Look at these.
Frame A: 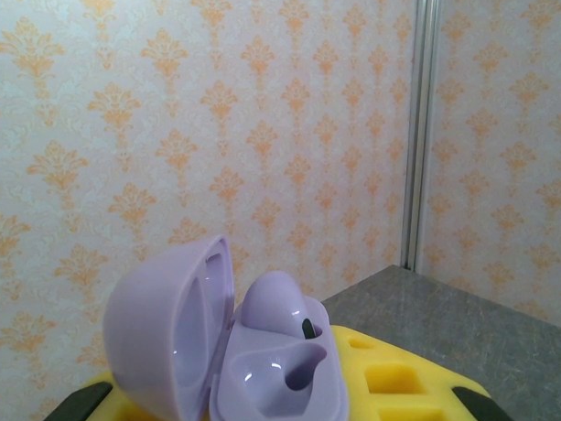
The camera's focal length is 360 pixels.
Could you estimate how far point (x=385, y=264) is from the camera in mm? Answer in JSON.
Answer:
{"value_mm": 873}
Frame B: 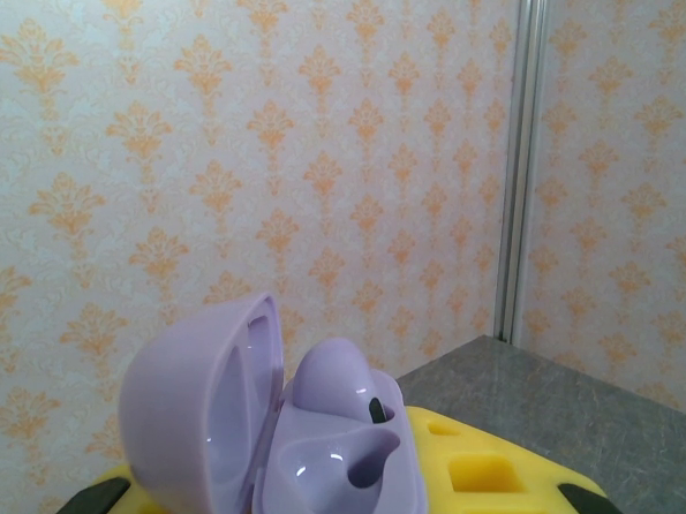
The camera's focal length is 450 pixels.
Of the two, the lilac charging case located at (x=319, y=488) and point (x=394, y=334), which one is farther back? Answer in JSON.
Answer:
{"value": "point (x=394, y=334)"}
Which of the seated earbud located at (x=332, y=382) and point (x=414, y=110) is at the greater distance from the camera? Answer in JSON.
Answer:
{"value": "point (x=414, y=110)"}
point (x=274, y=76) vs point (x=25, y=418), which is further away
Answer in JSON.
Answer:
{"value": "point (x=274, y=76)"}
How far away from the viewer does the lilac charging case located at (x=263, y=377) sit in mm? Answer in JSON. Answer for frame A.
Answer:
{"value_mm": 61}
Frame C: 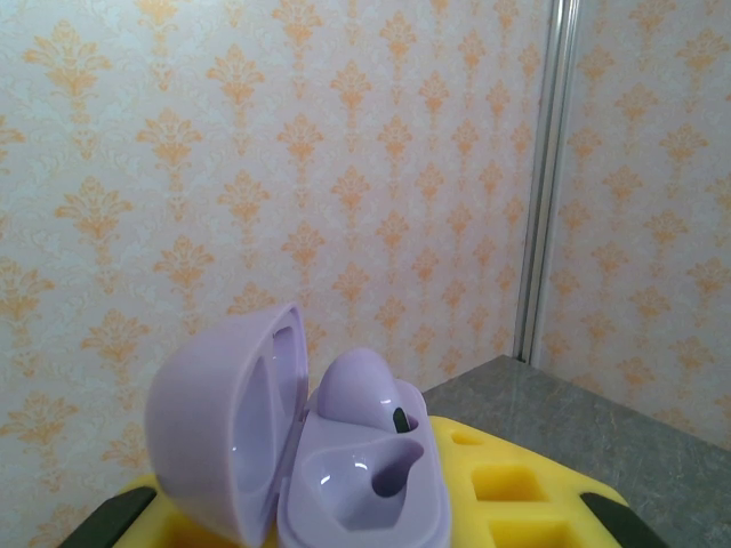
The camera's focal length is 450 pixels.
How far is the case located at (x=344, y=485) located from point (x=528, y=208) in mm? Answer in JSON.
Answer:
{"value_mm": 835}
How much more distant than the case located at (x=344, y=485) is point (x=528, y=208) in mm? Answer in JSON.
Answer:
{"value_mm": 760}
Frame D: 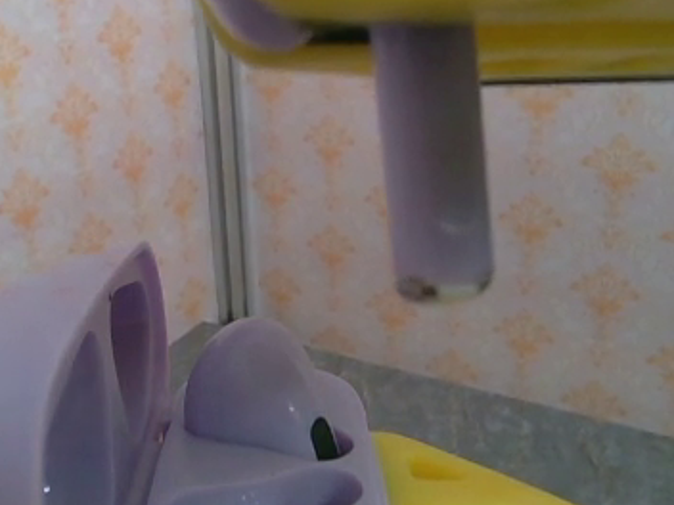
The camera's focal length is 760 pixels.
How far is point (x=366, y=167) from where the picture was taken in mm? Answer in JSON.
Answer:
{"value_mm": 798}
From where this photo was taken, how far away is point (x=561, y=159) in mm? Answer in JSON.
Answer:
{"value_mm": 708}
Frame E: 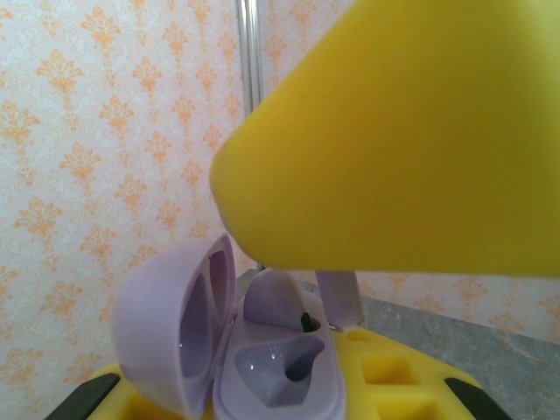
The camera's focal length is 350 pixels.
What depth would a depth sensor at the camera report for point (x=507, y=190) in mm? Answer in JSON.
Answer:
{"value_mm": 28}
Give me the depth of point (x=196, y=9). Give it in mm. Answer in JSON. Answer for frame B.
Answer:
{"value_mm": 436}
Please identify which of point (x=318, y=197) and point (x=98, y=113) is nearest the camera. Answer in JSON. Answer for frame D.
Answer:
{"value": "point (x=98, y=113)"}
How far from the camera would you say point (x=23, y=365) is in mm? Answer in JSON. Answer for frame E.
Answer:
{"value_mm": 459}
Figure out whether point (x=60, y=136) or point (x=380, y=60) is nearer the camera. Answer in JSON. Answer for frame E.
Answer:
{"value": "point (x=380, y=60)"}
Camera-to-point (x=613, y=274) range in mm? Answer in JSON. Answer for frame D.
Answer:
{"value_mm": 727}
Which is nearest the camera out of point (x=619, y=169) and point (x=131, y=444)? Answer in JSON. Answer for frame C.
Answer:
{"value": "point (x=131, y=444)"}
